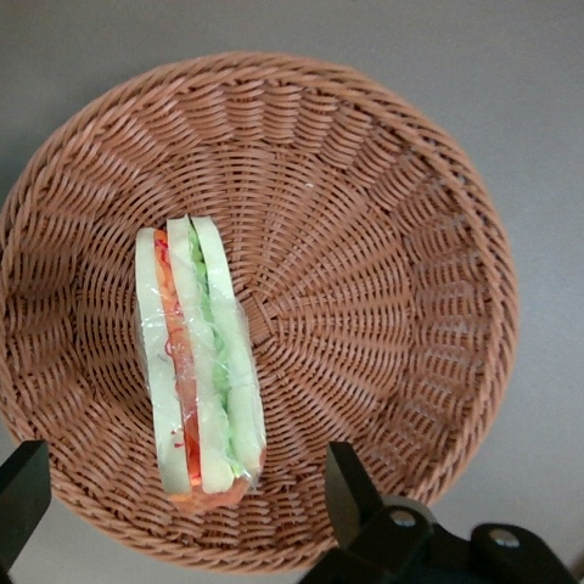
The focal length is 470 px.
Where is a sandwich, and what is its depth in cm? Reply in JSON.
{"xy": [200, 364], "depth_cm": 22.0}
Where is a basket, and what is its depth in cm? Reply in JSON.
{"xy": [353, 213], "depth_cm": 28.3}
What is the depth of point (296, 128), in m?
0.263
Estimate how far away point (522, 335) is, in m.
0.310
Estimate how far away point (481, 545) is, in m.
0.095
